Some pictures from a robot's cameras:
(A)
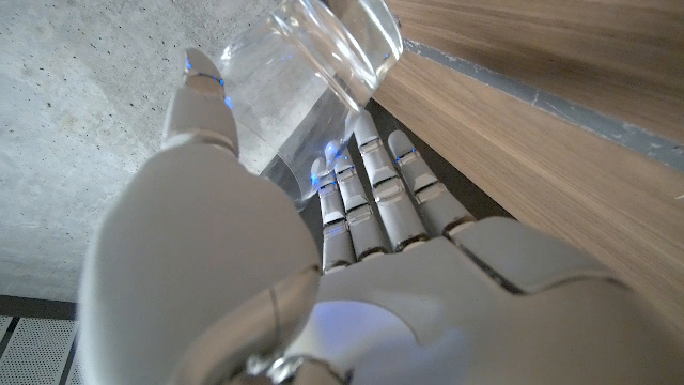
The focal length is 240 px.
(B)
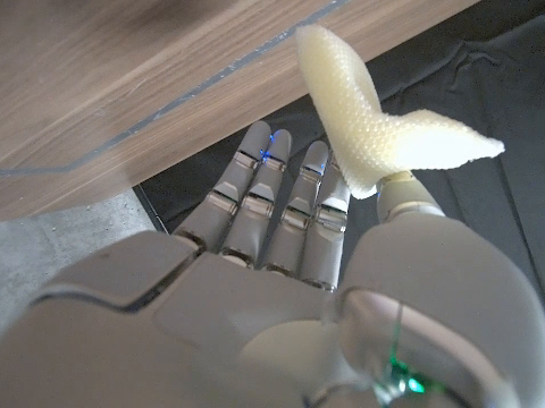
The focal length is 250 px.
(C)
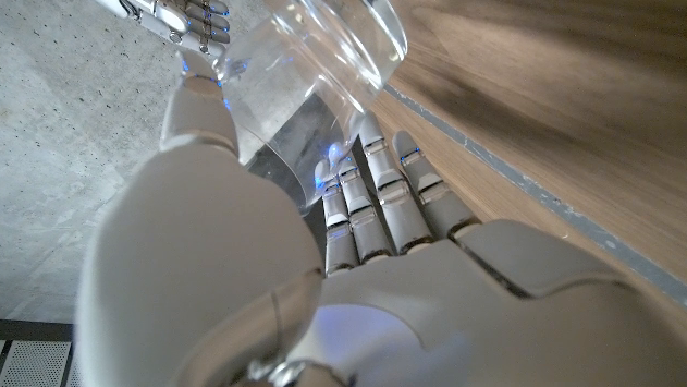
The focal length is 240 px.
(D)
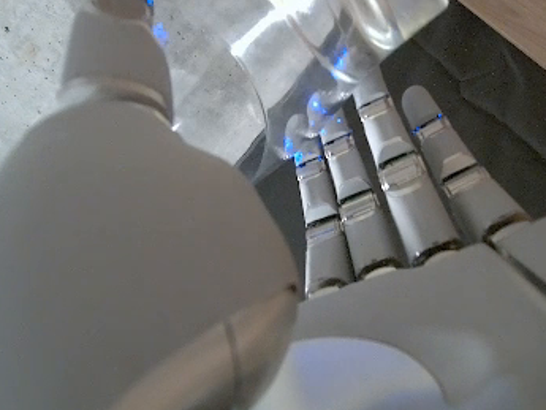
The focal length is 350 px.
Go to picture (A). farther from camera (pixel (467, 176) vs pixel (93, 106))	pixel (93, 106)
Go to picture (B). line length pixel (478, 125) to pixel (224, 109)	47.5 centimeters
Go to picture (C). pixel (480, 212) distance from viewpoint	30.2 centimeters
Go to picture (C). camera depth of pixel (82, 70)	67.5 centimeters
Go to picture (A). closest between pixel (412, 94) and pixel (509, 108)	pixel (509, 108)
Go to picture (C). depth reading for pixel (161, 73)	75.6 centimeters
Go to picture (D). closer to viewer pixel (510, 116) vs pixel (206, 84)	pixel (510, 116)
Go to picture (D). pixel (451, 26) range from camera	61.3 centimeters
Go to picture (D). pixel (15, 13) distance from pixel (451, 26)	90.5 centimeters
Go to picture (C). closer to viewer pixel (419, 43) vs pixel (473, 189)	pixel (419, 43)
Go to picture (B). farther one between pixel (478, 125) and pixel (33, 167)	pixel (478, 125)
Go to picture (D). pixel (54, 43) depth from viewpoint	87.3 centimeters
